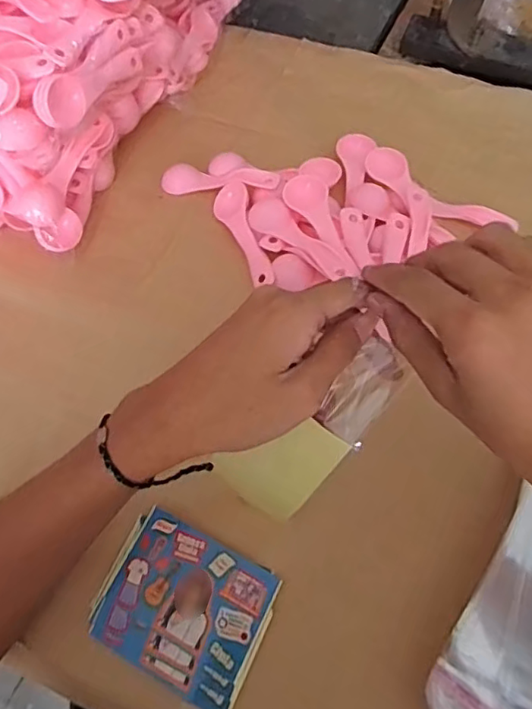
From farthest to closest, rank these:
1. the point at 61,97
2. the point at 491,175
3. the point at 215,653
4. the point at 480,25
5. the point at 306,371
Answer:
the point at 480,25 → the point at 491,175 → the point at 61,97 → the point at 215,653 → the point at 306,371

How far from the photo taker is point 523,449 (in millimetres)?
252

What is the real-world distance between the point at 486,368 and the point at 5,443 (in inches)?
13.28

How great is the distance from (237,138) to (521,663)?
46.7 cm

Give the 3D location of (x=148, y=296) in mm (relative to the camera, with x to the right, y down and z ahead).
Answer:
(-98, -48, 467)

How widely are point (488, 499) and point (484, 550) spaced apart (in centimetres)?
2.9

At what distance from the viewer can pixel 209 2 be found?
602 millimetres

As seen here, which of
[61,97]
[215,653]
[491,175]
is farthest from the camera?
[491,175]

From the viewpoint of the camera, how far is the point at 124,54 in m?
0.438

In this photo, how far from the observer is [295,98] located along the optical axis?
572 millimetres

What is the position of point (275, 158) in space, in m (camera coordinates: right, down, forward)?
(0.009, -0.191, 0.544)

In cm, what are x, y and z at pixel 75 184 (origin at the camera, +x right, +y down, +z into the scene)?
(-17.0, -15.2, 49.2)

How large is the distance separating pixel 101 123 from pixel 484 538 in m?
0.426

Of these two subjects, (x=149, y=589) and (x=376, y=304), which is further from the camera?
(x=149, y=589)

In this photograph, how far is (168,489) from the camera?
15.15 inches

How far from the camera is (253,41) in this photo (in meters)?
0.608

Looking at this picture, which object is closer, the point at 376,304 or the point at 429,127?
the point at 376,304

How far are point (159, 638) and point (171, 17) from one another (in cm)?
56.2

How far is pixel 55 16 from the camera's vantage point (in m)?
0.398

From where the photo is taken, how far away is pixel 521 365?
0.765 ft

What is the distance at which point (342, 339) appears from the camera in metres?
0.295
